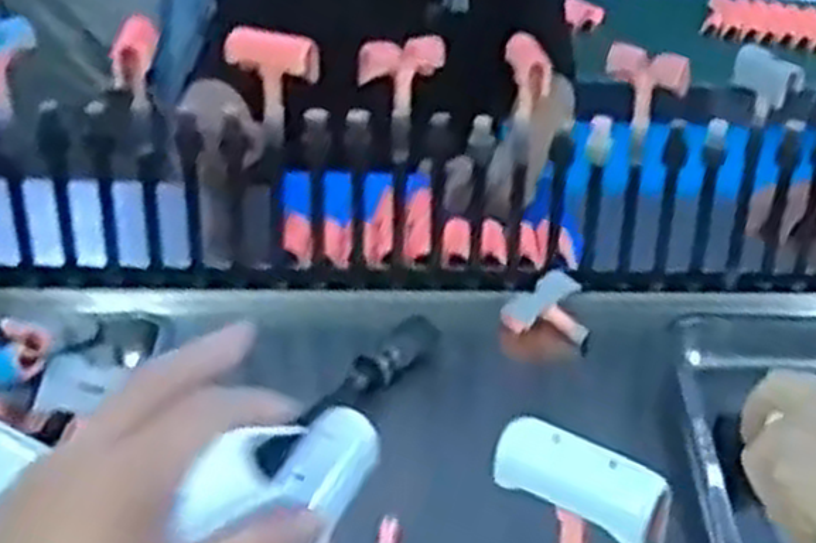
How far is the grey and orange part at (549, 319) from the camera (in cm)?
106.0
